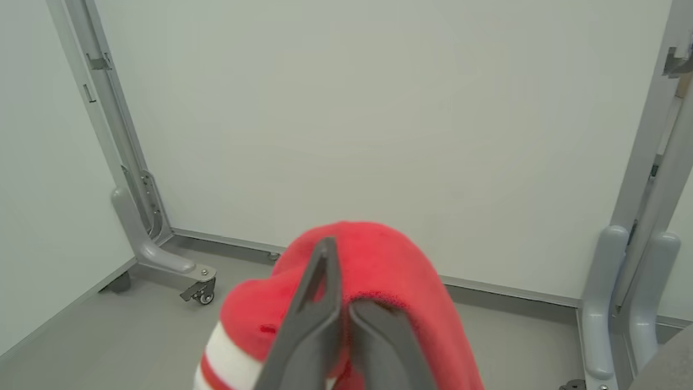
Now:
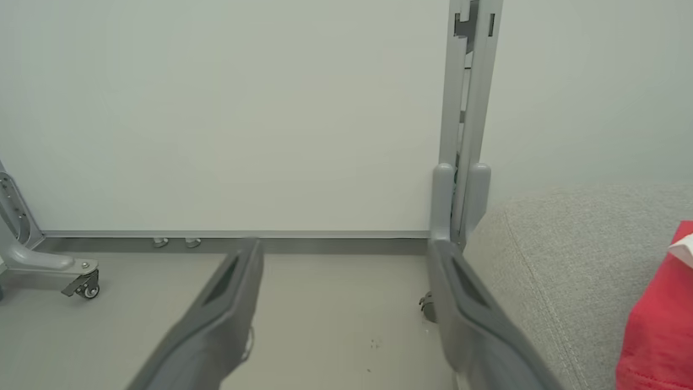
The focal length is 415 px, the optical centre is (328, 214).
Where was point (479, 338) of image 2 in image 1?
on the gripper
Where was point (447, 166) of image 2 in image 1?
[621, 230]
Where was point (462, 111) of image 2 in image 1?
[655, 165]
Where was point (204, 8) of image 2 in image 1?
[356, 27]
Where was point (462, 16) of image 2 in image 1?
[679, 51]
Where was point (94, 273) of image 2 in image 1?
[212, 281]
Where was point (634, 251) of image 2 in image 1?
out of view
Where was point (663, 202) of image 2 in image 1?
out of view
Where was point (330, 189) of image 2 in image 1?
[466, 234]
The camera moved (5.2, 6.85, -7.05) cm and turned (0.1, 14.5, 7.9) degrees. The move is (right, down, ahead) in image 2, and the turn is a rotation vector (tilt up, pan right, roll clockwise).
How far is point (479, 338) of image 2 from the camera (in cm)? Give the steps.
Match in image 1: it moves with the camera, so can't triangulate
Depth by eye ≈ 7.8 cm
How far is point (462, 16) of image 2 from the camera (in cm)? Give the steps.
Match in image 1: (679, 51)
Lens distortion: too large to triangulate
Depth by eye ≈ 66.6 cm
